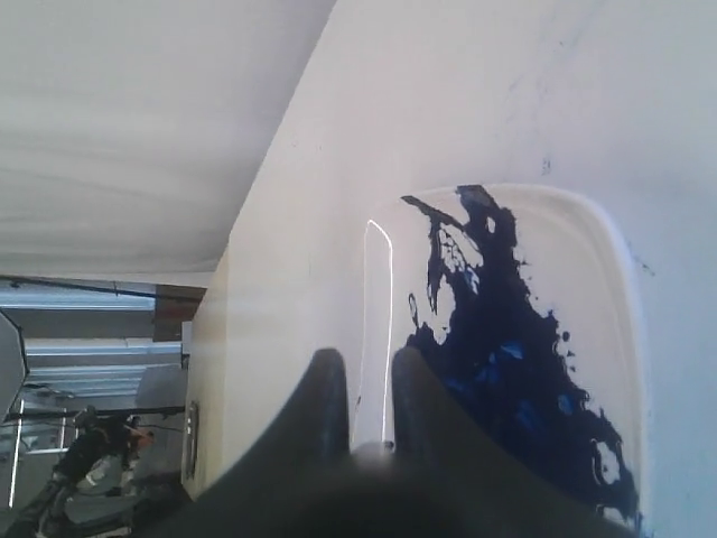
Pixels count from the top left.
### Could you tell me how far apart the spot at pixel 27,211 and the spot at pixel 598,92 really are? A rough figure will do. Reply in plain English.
Straight line: 141 cm.

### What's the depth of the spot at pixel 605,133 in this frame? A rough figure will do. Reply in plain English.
Approximately 21 cm.

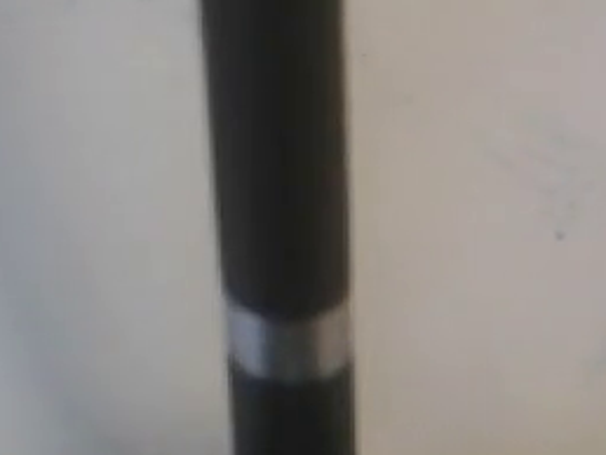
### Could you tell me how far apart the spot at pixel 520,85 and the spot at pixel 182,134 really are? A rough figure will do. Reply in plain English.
Straight line: 4 cm.

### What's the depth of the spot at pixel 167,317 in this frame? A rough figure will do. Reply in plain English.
Approximately 13 cm.

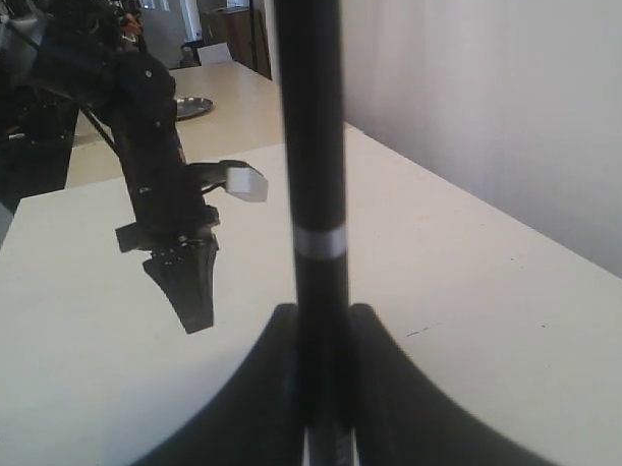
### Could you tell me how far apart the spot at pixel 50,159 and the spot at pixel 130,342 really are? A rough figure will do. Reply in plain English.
Straight line: 122 cm.

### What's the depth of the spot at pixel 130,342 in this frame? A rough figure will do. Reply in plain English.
Approximately 58 cm.

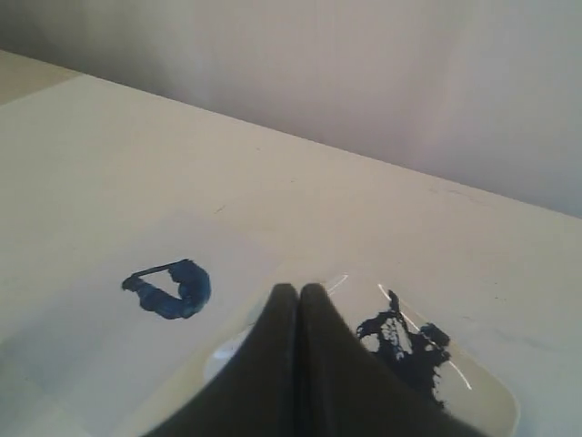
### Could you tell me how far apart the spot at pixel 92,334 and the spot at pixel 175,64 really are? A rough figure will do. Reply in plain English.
Straight line: 74 cm.

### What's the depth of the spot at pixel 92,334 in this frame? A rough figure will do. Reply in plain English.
Approximately 52 cm.

